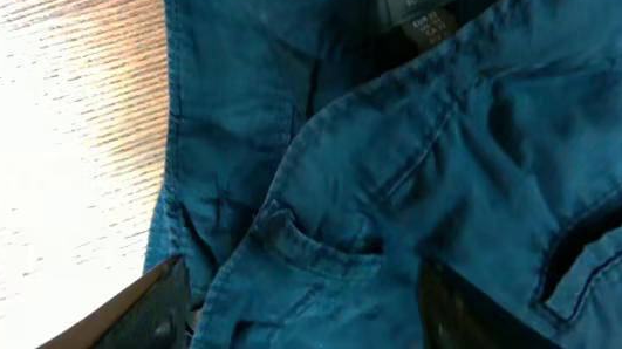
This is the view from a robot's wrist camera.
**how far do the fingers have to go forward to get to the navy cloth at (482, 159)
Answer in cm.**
3.2

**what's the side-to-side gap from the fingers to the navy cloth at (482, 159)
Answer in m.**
right by 0.055

